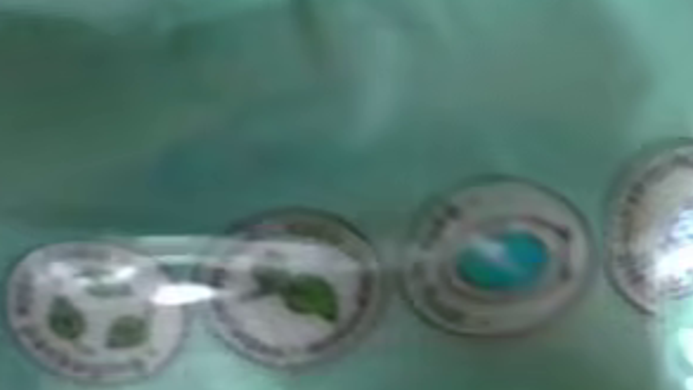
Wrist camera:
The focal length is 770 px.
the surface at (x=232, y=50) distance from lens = 6 cm
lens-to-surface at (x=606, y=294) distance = 6 cm
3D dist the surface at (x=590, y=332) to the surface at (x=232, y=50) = 4 cm
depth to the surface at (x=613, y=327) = 6 cm
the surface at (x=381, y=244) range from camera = 6 cm
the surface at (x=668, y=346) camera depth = 6 cm
